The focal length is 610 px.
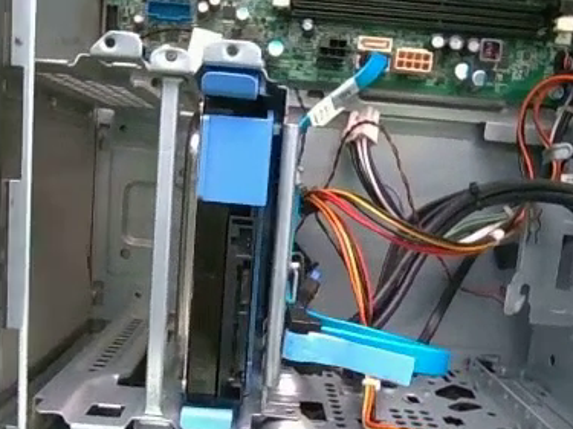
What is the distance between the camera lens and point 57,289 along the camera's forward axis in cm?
27.1

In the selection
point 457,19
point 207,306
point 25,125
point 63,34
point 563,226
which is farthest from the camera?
point 457,19

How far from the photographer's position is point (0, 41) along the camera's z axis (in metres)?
0.169

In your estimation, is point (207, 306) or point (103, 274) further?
point (103, 274)

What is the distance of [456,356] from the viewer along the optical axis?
1.127ft

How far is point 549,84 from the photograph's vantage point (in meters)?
0.314

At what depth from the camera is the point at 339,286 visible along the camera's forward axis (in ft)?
1.120

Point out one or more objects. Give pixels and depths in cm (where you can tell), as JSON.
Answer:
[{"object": "flat blue cable", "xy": [367, 350]}, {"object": "disk", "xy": [234, 272], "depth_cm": 19.5}]

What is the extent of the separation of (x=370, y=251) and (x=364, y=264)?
1.1 centimetres

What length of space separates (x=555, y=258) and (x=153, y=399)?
206mm

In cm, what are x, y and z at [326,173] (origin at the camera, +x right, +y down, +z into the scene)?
(2.2, -2.2, 33.9)

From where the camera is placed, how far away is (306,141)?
1.118 ft

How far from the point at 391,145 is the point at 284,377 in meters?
0.144

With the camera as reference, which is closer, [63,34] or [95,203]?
[63,34]

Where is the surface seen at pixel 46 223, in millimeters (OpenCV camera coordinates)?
(-103, 4, 257)

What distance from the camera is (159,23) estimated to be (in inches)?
12.71

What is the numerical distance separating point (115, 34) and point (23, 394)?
114 mm

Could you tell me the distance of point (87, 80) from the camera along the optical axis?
0.741ft
